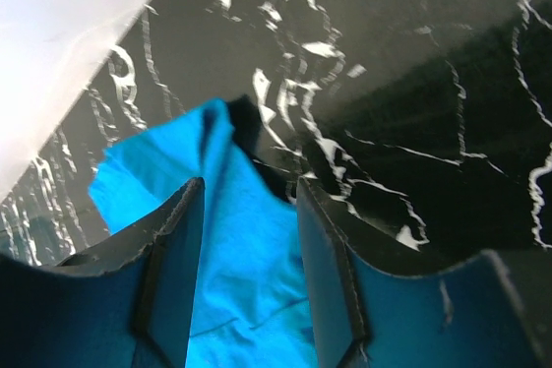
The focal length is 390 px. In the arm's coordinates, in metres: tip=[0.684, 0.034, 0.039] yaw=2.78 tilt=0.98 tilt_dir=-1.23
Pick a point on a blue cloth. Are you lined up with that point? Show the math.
Blue cloth: at (251, 306)
Going straight down, the gripper lands at: (283, 174)
Gap right in the image ≈ -0.015 m
Gap up in the image ≈ -0.068 m
Image right, in the arm's axes = (cos(yaw), sin(yaw)) = (cos(2.78), sin(2.78)) = (-0.935, 0.354)
Image up, in the arm's axes = (-sin(yaw), cos(yaw)) = (-0.354, -0.935)
Move = gap right * image right + gap up * image up = -0.015 * (-0.935, 0.354) + (-0.068) * (-0.354, -0.935) = (0.038, 0.058) m
Target = tip + move = (0.684, 0.034) + (0.038, 0.058) = (0.722, 0.092) m
Distance to move = sqrt(0.038^2 + 0.058^2) = 0.069 m
Lined up (within 0.02 m)? 0.069 >= 0.02, so no
